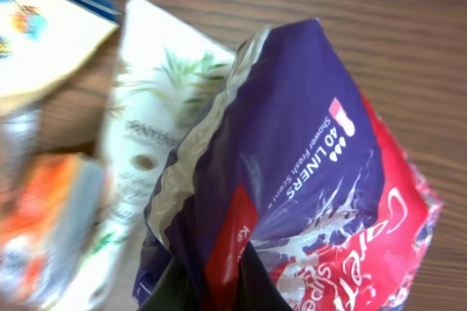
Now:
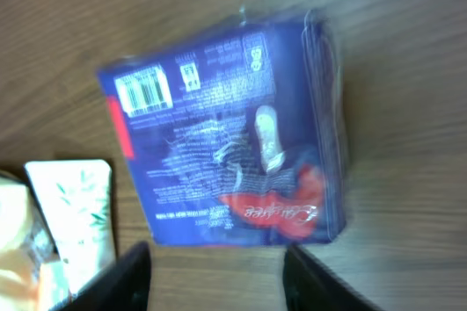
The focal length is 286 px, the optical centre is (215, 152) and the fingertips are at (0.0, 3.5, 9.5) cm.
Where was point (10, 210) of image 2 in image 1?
[62, 43]
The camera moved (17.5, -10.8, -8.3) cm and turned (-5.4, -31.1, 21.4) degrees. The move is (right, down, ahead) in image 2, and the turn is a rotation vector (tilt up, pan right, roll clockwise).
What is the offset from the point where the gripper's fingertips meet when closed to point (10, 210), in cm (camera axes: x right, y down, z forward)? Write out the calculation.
Match in image 1: (62, 43)
Lens distortion: small
With the camera's turn undone = (62, 43) rotated by (5.4, 31.1, -21.4) degrees = (195, 60)
Disparity in x = 195 - 10 = 185 px
Pixels from centre = 195 - 215 = -20 px
Depth = (focal length * move right - pixels from centre * move ahead) / disparity = (286 * 17.5 - (-20) * (-8.3)) / 185 = (5005 - 166) / 185 = 4839 / 185 = 26.2 cm
Right of the camera ~ -19.1 cm
Down from the camera ~ 5.3 cm
Offset = (right, down, depth) - fingertips = (-19.1, 5.3, 26.2) - (0.0, 3.5, 9.5) = (-19.1, 1.8, 16.7) cm
Is that point where the fingertips would close? no
